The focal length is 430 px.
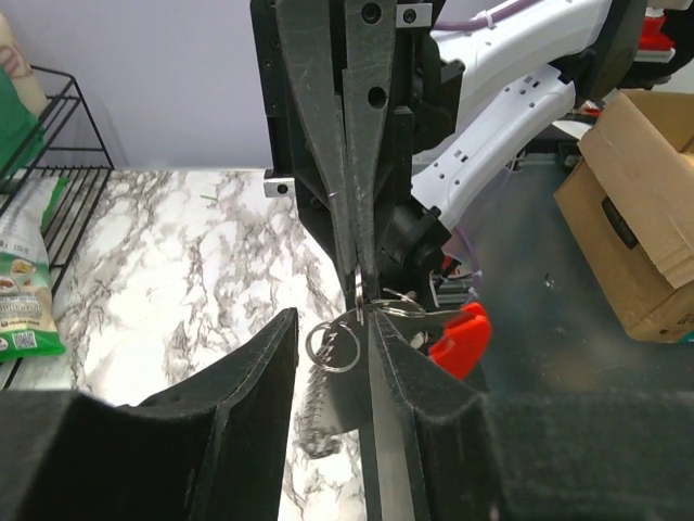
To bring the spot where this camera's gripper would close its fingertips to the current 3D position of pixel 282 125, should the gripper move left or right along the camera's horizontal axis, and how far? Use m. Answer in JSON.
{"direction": "left", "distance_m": 0.028}

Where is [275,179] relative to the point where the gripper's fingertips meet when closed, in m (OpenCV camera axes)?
(-0.033, -0.064, 0.077)

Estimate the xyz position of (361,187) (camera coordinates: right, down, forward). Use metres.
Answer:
(0.005, -0.031, 0.168)

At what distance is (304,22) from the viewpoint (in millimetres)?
169

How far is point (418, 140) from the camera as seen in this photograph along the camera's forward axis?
310mm

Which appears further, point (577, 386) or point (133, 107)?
point (133, 107)

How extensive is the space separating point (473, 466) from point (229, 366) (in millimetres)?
68

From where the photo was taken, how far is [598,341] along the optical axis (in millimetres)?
556

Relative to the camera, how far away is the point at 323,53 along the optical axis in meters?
0.172

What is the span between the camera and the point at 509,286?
604 mm

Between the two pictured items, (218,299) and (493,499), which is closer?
(493,499)

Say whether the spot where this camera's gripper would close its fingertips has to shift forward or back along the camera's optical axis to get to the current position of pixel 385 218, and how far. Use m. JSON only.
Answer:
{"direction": "forward", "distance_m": 0.064}

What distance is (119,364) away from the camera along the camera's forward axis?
0.487m

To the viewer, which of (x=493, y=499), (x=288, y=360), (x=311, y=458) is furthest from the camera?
(x=311, y=458)

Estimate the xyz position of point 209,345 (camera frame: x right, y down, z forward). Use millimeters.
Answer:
(-169, 96, 511)

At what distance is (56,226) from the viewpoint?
0.608 metres

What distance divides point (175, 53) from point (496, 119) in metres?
0.464

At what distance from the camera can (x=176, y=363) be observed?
0.493 m

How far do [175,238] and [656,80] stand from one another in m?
1.374

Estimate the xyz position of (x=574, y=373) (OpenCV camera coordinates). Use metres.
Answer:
(0.278, 0.134, 0.523)

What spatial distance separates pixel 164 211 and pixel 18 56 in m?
0.249

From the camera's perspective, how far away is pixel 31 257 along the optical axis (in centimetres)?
49.5

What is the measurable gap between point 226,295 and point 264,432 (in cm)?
48.8

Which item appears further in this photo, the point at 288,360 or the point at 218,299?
the point at 218,299

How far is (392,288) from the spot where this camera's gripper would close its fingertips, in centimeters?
40.5

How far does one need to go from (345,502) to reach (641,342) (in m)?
0.437

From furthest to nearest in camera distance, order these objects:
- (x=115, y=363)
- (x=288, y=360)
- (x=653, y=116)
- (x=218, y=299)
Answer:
(x=653, y=116), (x=218, y=299), (x=115, y=363), (x=288, y=360)
